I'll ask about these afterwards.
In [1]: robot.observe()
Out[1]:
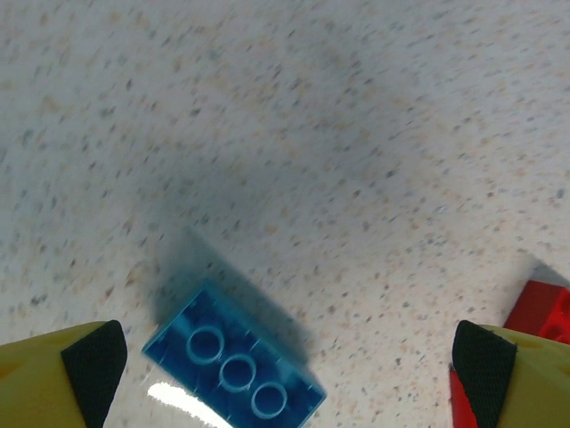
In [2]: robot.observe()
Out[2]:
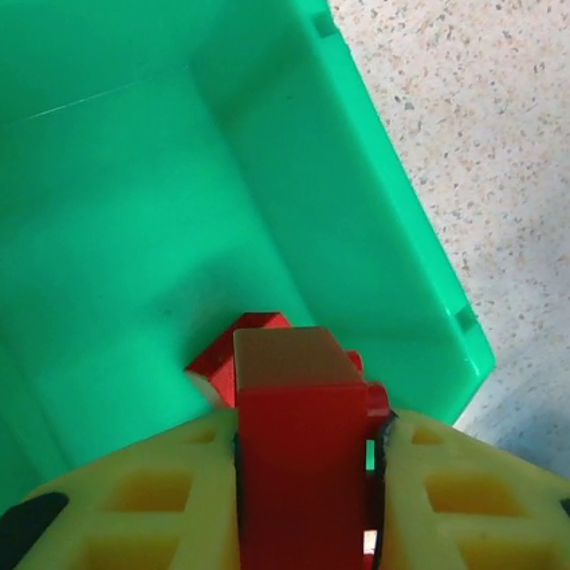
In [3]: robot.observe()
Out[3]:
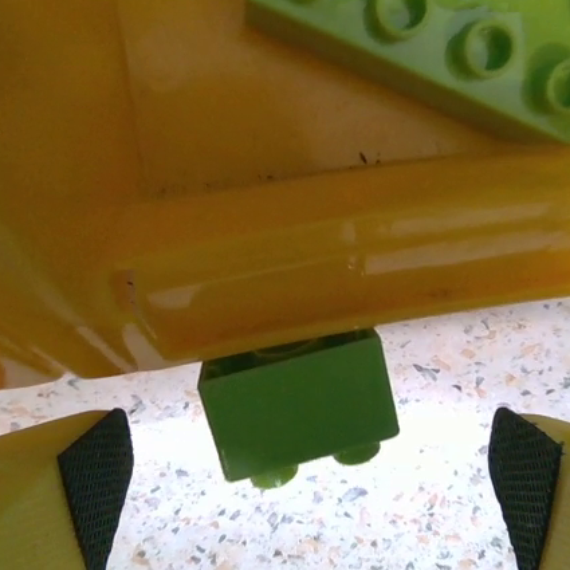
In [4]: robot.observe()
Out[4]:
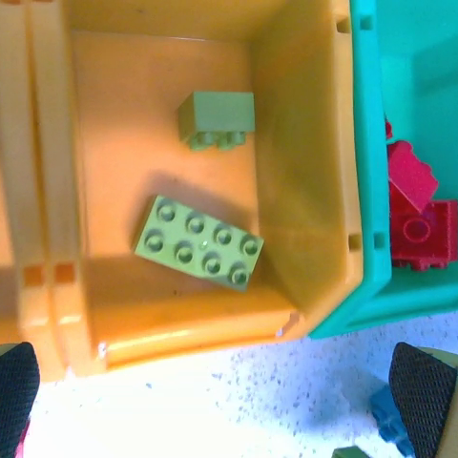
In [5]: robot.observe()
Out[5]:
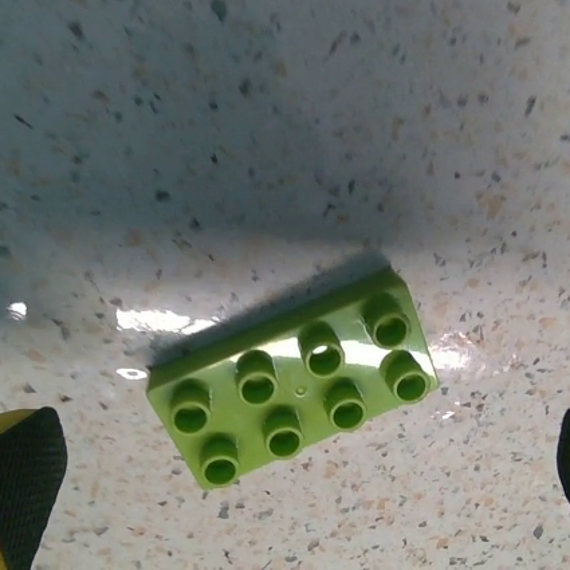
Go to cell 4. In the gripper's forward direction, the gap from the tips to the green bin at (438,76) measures 0.192 m.
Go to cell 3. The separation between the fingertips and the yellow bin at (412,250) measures 0.042 m.
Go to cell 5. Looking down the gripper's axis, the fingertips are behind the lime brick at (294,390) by 0.026 m.
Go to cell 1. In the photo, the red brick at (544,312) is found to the right of the gripper.
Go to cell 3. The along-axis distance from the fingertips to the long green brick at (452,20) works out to 0.028 m.
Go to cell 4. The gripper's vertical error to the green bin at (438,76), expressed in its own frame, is 0.052 m up.
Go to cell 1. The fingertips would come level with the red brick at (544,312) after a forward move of 0.054 m.
